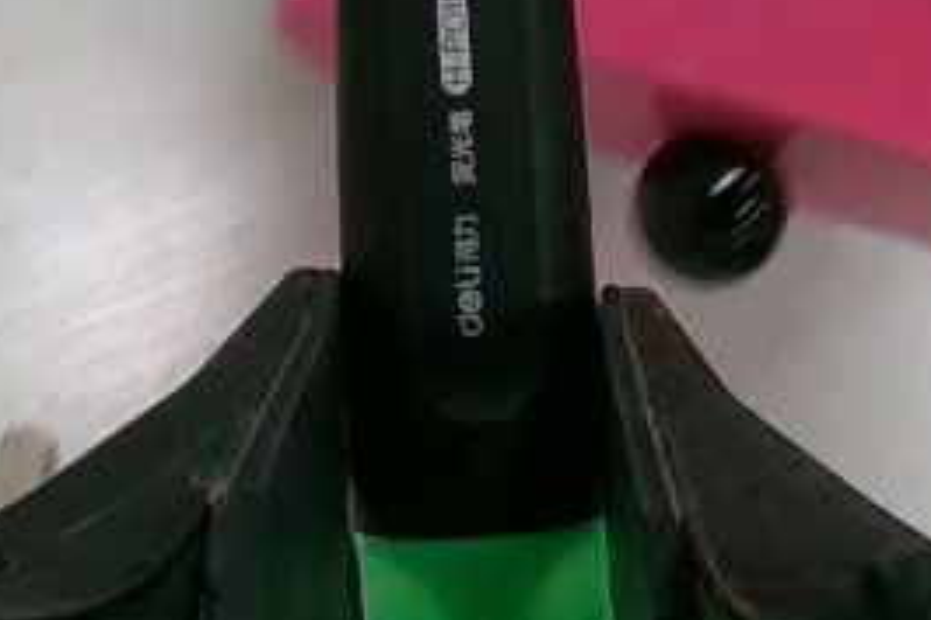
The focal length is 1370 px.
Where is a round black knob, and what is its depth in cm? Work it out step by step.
Pixel: (712, 194)
Edge pixels: (635, 194), (782, 223)
Size in the image = √((782 − 635)² + (223 − 194)²) = 150 px
Real size ≈ 2.9 cm
Depth = focal length × real size ÷ size in the image = 1370 × 2.9 ÷ 150 = 26.5 cm
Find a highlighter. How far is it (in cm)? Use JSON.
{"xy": [470, 288], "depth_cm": 13.4}
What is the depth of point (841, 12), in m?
0.309
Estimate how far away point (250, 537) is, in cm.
8.1
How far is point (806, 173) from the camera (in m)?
0.274
